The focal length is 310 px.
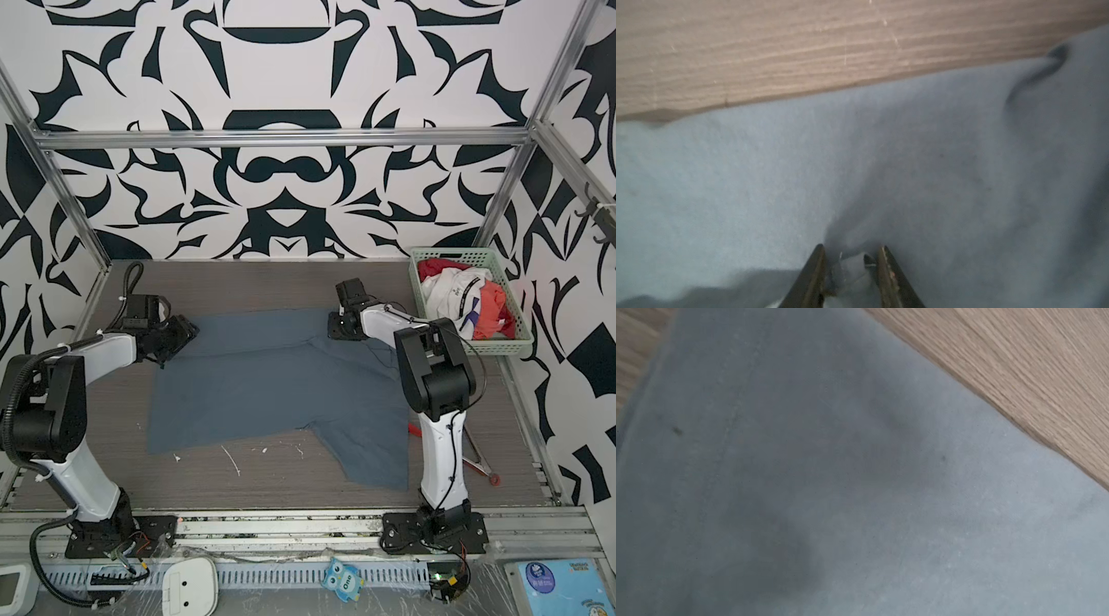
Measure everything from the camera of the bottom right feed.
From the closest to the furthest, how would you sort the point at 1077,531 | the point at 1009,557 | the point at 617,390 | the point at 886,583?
the point at 617,390
the point at 886,583
the point at 1009,557
the point at 1077,531

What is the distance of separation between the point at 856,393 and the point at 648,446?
0.07 m

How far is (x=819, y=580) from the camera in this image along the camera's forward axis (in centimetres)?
12.1

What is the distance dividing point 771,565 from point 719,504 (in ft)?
0.09

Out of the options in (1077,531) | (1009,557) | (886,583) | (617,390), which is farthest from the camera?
(1077,531)

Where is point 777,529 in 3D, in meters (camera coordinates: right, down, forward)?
(-0.028, 0.022, 0.116)

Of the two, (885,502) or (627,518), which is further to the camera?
(885,502)

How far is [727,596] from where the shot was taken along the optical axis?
0.11m

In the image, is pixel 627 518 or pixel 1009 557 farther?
pixel 1009 557

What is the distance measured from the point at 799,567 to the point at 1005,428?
0.360 feet

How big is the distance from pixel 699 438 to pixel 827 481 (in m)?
0.04

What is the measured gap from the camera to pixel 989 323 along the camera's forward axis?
0.15m

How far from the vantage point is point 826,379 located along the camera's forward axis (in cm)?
12.1

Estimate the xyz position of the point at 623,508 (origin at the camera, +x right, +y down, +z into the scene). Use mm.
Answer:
(-64, 12, 103)

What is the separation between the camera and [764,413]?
11.4 centimetres

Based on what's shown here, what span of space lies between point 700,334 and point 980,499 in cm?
12.7

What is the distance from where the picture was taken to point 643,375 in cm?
10.4

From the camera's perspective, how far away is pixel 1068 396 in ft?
0.57

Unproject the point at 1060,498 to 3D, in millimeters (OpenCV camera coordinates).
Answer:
(123, 21, 169)

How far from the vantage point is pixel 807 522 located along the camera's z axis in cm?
11.9

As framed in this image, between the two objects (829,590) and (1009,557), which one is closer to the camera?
(829,590)

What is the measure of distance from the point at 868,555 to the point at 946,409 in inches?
2.67

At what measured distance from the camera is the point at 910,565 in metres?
0.13
